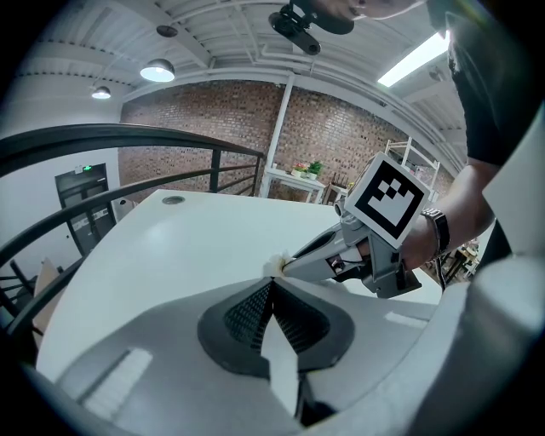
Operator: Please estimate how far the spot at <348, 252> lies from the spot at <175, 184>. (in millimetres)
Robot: Approx. 3756 mm.
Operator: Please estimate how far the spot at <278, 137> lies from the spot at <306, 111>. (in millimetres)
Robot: Approx. 761 mm.
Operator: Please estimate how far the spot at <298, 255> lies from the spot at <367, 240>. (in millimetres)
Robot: Approx. 106 mm.
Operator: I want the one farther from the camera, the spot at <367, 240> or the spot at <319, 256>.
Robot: The spot at <319, 256>.
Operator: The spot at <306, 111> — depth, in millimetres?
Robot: Approx. 1961 mm.
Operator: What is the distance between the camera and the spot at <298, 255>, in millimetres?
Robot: Approx. 193 mm.
